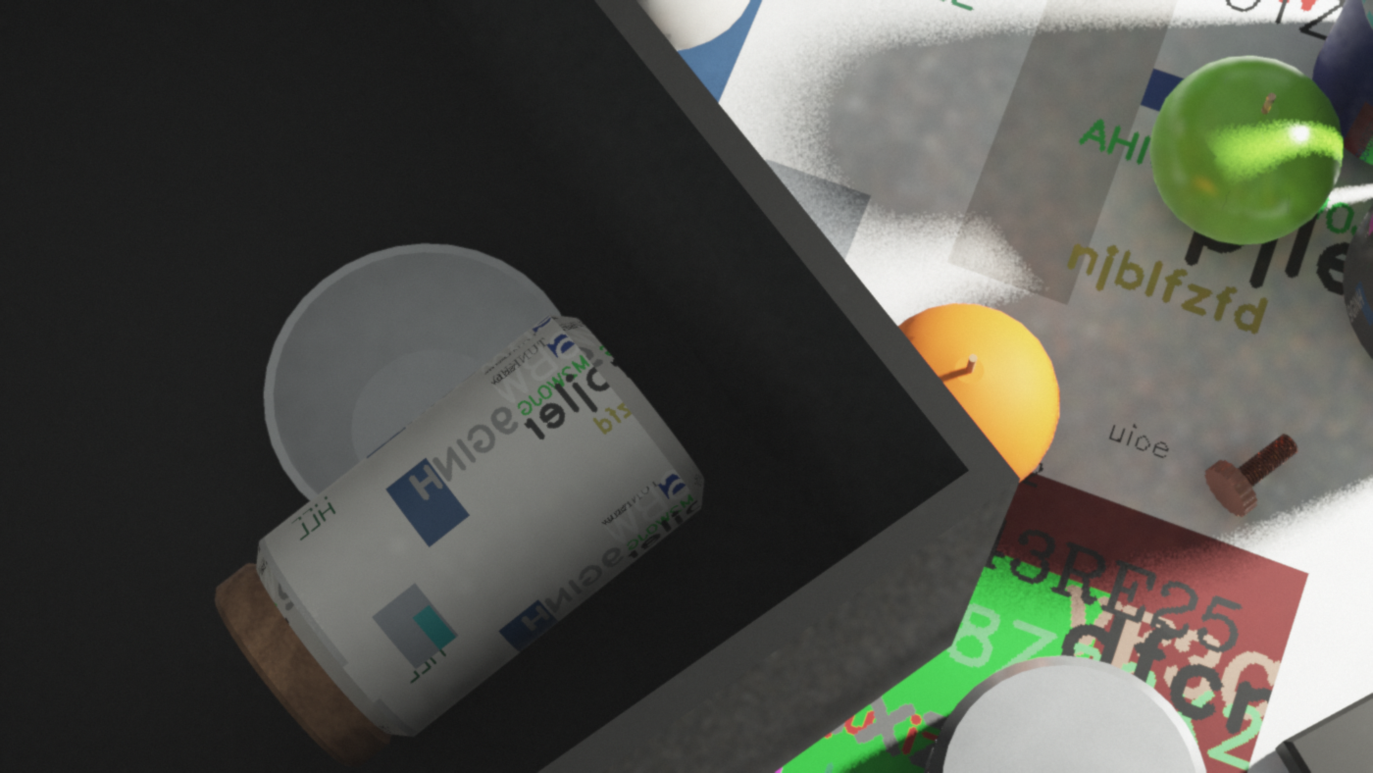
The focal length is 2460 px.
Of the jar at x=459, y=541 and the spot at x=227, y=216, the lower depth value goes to the jar at x=459, y=541.
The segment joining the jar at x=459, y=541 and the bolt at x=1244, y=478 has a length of 264 mm.
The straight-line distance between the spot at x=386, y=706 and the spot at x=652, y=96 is 187 mm.
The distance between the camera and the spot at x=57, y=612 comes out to 791 mm.
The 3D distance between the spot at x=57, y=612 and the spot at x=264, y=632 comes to 131 mm.
